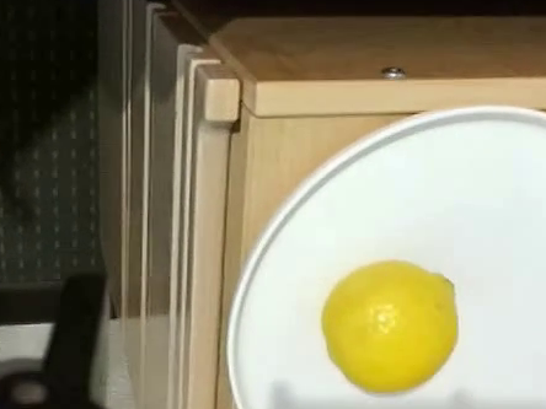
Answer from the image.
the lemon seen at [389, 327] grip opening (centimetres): 7.2
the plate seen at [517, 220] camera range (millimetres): 518
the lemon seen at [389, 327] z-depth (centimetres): 46.4
